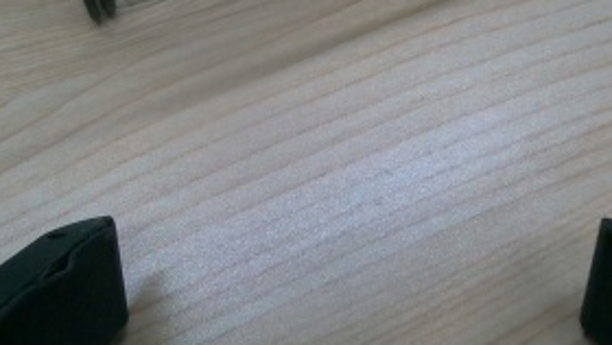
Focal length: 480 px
> the point at (416, 326) vs the point at (363, 90), which is further away
Answer in a sentence.
The point at (363, 90) is deeper.
> How far into the scene is the point at (359, 25), counting from the camera? Tell me briefly.
13.7 centimeters or so.
> In this picture, how far from the camera is the point at (363, 60)? Answer in a sentence.
It's about 13.1 centimeters away.
> From the camera's point of view, which is nearer: the point at (429, 243) or the point at (12, 62)? Answer in a sentence.
It's the point at (429, 243).
> Please estimate how far the point at (359, 25) lies from the point at (429, 243). Tell me briefly.
Somewhere around 6.7 centimeters.
> How far do you reckon the point at (363, 90) is from the point at (416, 326)? Tell me briefly.
Close to 6.1 centimeters.
